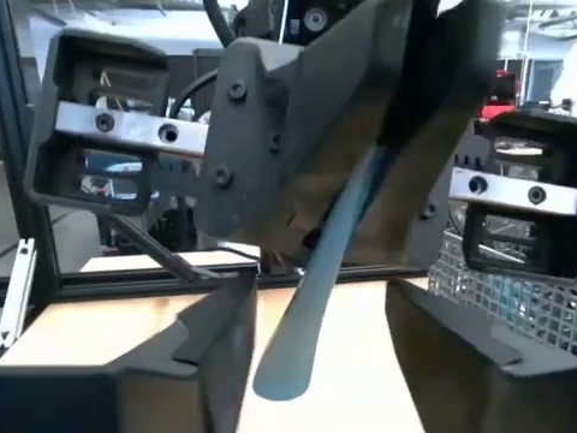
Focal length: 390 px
- How far off is pixel (547,274) from whoever took this picture?
- ~12.5 centimeters
- How far off is pixel (71,162) from whoever took this picture?
- ~13.1 centimeters
- How far off is pixel (448,340) from whoever took this picture?
- ~7.2 centimeters
- How far off is pixel (47,221) from whoever took this picture?
- ~56.6 centimeters
